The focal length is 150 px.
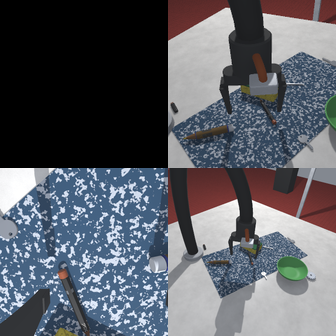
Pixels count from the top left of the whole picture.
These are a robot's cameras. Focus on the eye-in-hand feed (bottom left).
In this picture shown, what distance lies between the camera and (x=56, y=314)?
0.18 m

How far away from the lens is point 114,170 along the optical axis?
148mm

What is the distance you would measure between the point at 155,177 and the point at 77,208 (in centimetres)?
8.5

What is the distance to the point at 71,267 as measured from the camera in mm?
166

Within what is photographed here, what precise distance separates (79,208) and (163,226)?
0.09m

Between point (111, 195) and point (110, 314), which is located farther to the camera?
point (110, 314)

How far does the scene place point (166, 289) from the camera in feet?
0.56

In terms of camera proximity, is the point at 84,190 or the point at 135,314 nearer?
the point at 84,190

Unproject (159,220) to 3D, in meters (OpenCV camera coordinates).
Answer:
(0.082, -0.034, 0.157)

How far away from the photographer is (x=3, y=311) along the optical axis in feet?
0.58

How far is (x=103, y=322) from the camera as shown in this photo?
179 mm

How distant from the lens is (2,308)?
175 millimetres

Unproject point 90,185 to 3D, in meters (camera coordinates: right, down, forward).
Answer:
(0.007, -0.068, 0.151)

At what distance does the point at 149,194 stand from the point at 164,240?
0.05m

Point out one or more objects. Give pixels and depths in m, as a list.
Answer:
- key (8, 228): 0.155 m
- pencil (74, 301): 0.163 m

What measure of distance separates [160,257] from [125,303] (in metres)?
0.07

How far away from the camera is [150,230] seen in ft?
0.52
